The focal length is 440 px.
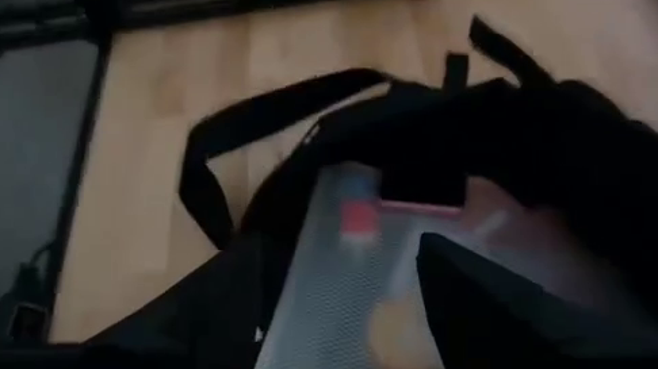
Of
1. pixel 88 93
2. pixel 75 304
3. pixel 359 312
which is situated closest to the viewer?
pixel 359 312

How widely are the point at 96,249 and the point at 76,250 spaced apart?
0.02 m

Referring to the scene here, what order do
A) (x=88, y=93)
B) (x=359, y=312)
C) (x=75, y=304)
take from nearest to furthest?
(x=359, y=312) < (x=75, y=304) < (x=88, y=93)

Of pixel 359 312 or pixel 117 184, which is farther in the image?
pixel 117 184

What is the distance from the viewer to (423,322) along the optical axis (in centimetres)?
33.5

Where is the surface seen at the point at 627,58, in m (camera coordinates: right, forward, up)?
(0.333, 0.508, 0.141)

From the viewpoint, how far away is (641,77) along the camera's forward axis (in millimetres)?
496

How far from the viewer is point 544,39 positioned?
1.735 feet

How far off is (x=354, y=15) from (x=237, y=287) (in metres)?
0.56

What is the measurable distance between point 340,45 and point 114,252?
1.192 ft

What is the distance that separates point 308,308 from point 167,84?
0.36 metres

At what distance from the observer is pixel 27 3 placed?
60.9 centimetres

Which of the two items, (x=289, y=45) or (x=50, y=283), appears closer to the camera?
(x=50, y=283)

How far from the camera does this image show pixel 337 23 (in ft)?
1.88

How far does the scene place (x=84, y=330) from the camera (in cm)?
42.4

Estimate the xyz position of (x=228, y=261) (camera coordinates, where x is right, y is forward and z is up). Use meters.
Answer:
(-0.019, 0.082, -0.015)

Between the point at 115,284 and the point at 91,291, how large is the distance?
27 mm

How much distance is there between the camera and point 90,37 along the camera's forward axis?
0.61 meters

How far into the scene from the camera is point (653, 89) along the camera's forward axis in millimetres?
488

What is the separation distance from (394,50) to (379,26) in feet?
0.15

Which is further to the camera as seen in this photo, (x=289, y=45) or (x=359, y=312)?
(x=289, y=45)

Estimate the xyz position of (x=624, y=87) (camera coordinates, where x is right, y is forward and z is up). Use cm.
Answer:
(31.9, 49.3, 10.6)

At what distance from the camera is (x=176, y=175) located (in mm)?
494
